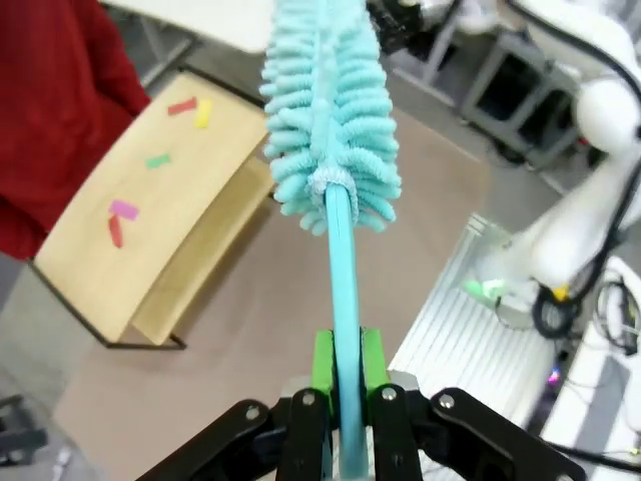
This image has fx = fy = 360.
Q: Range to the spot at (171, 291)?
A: 0.613 m from the camera.
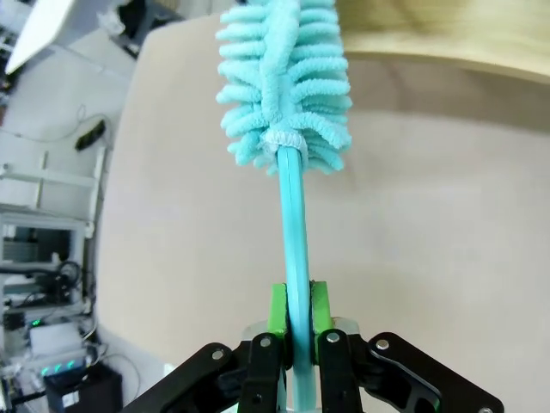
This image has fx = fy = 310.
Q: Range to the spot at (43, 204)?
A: 2.077 m from the camera.
